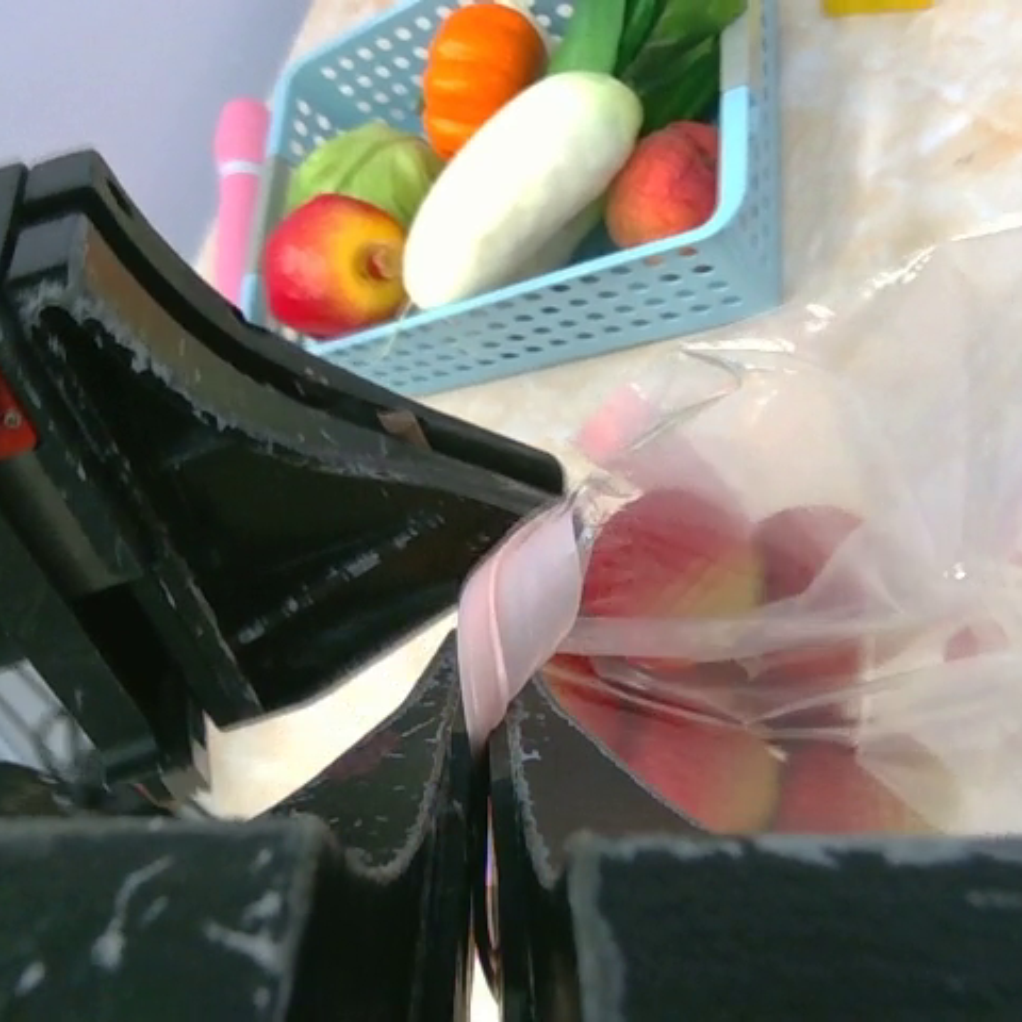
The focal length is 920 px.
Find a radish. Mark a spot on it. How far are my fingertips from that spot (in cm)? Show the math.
Where the fingertips would meet: at (484, 645), depth ~ 14.9 cm
Radish: at (531, 171), depth ~ 38.1 cm
Forward = object depth - fingertip depth = 38.1 - 14.9 = 23.2 cm
Right of the fingertips ~ 1.3 cm
Down from the fingertips ~ -16.4 cm
Straight-line distance = sqrt(forward**2 + right**2 + down**2) = sqrt(23.2**2 + 1.3**2 + (-16.4)**2) = 28.4 cm
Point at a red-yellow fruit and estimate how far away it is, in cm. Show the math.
Pixel: (331, 267)
Edges: (334, 194), (334, 335)
Span in the image = 335 - 194 = 141 px
Real span ~ 6.6 cm
Distance = focal length * real span / span in the image = 920 * 6.6 / 141 = 43.1 cm
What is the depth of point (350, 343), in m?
0.45
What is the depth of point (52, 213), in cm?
14.7
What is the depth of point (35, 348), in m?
0.12
